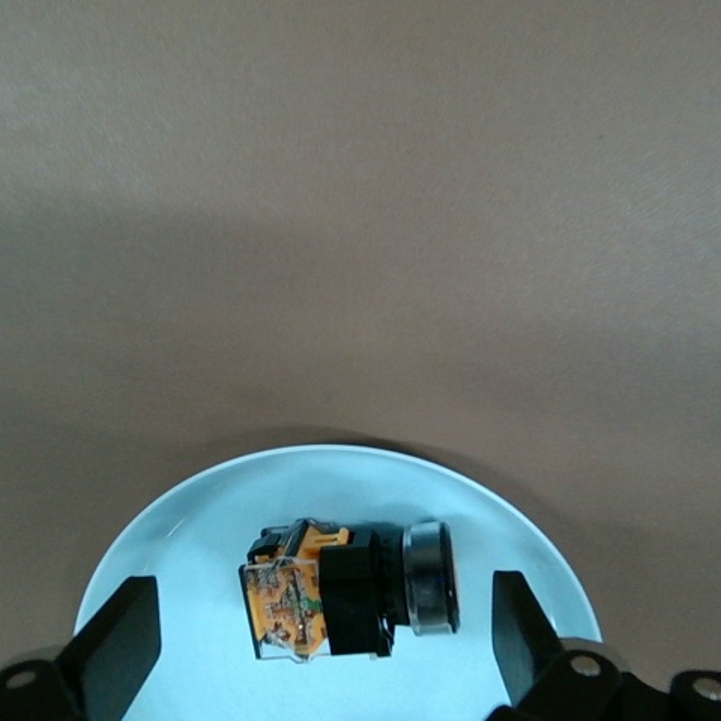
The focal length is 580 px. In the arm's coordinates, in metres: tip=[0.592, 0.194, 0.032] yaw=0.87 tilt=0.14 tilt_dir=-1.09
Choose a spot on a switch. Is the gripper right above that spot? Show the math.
Switch: at (331, 594)
Going straight down, the gripper lands at: (335, 551)
Error right in the picture ≈ 0.000 m
Error up in the picture ≈ -0.011 m
Picture right, in the arm's axes = (cos(yaw), sin(yaw)) = (cos(0.87), sin(0.87)) = (0.645, 0.764)
Picture up, in the arm's axes = (-sin(yaw), cos(yaw)) = (-0.764, 0.645)
Move = error right × picture right + error up × picture up = 0.000 × (0.645, 0.764) + (-0.011) × (-0.764, 0.645) = (0.008, -0.007) m
Target = tip + move = (0.592, 0.194) + (0.008, -0.007) = (0.600, 0.187) m
Length of the move = √(0.008² + (-0.007)²) = 0.011 m
Lined up (within 0.02 m)? 0.011 < 0.02, so yes
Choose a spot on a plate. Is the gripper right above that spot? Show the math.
Plate: at (188, 549)
Going straight down, the gripper lands at: (335, 551)
Error right in the picture ≈ -0.055 m
Error up in the picture ≈ -0.011 m
Picture right, in the arm's axes = (cos(yaw), sin(yaw)) = (cos(0.87), sin(0.87)) = (0.645, 0.764)
Picture up, in the arm's axes = (-sin(yaw), cos(yaw)) = (-0.764, 0.645)
Move = error right × picture right + error up × picture up = -0.055 × (0.645, 0.764) + (-0.011) × (-0.764, 0.645) = (-0.027, -0.049) m
Target = tip + move = (0.592, 0.194) + (-0.027, -0.049) = (0.565, 0.145) m
Length of the move = √((-0.027)² + (-0.049)²) = 0.056 m
Lined up (within 0.02 m)? 0.056 ≥ 0.02, so no
